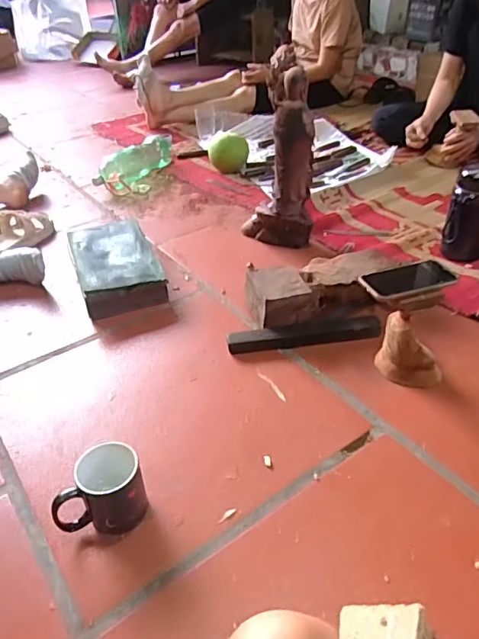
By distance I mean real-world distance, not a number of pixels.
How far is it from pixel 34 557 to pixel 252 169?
4.769 ft

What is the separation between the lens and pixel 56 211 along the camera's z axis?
5.263 ft

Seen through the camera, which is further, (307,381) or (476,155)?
(476,155)

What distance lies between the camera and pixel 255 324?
1.05 meters

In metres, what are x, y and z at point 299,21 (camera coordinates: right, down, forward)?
(0.293, -1.458, 2.453)

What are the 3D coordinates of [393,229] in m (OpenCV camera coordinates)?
(0.423, -0.247, 1.379)

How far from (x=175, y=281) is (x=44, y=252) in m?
0.45

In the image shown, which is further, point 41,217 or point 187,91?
point 187,91

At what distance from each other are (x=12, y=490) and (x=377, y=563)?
20.80 inches

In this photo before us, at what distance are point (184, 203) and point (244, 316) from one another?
0.64 meters

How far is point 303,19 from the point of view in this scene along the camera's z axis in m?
2.43

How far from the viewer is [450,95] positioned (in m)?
1.88

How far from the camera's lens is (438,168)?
68.00 inches

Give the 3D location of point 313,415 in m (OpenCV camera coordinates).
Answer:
(0.124, 0.160, 0.835)

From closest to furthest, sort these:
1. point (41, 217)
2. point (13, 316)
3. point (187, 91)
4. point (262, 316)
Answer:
point (262, 316) < point (13, 316) < point (41, 217) < point (187, 91)

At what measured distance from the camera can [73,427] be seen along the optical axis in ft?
2.75

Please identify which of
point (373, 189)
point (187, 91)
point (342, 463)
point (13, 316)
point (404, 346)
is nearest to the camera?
point (342, 463)

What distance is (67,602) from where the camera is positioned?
2.003ft

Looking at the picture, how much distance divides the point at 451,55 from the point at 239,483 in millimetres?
1879

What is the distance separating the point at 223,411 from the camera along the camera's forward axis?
0.85 meters

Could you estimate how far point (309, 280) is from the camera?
1.03 metres

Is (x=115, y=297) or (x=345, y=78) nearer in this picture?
(x=115, y=297)

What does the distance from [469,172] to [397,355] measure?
54.5cm
